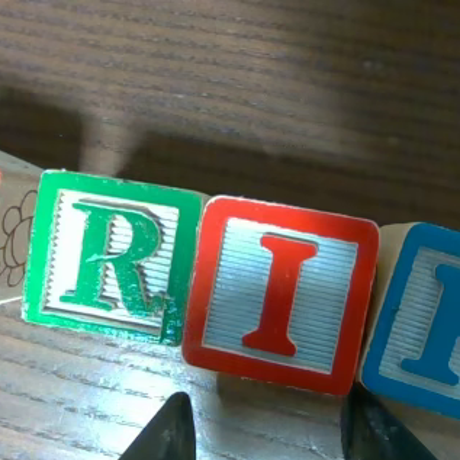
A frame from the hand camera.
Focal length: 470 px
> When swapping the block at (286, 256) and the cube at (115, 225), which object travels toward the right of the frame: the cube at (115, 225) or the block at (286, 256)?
the cube
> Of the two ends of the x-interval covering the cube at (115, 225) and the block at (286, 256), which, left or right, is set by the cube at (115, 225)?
left
